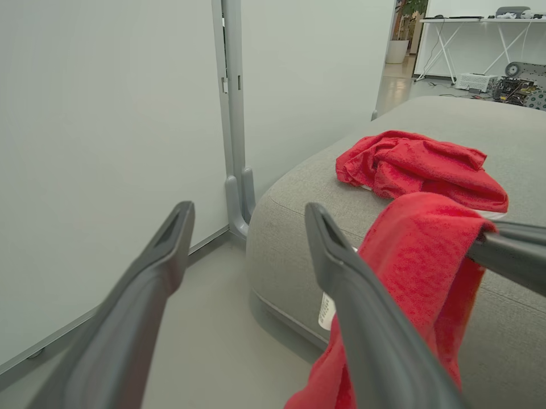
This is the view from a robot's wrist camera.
Estimate the depth separation of the point at (364, 61) relative to the point at (420, 252). I need it in mm. Depth difference is 1010 millimeters.
From where this photo was taken, how far away is the point at (98, 146)? I need it in mm. Depth: 464 millimeters.
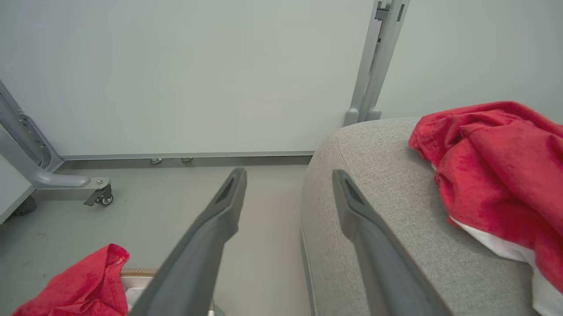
Estimate the depth separation of the point at (165, 99) relative to the point at (315, 192). I need it in mm. Depth difference is 233 millimeters.
From where this photo was taken, how far away is the point at (181, 29)? I need it in mm. Depth: 479 millimeters.
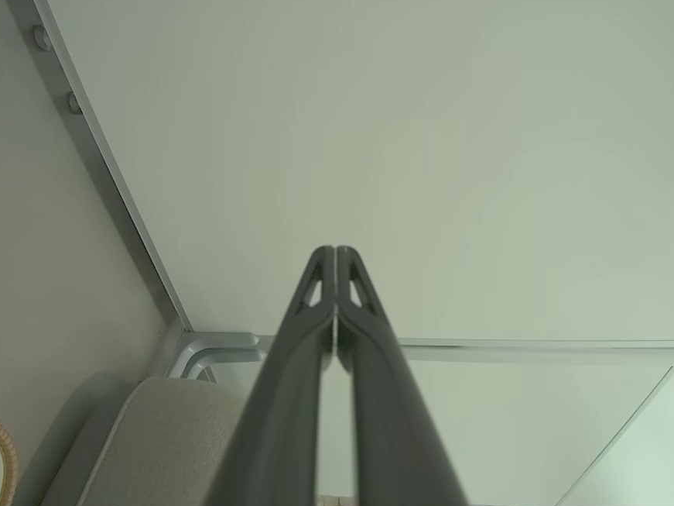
Estimate the depth separation of the point at (528, 466) relative to the point at (416, 201). I need it in mm. Depth difference is 504 millimeters.
From where this photo was taken, how far away is the point at (671, 430)? I need it in mm. Depth: 949 millimeters.
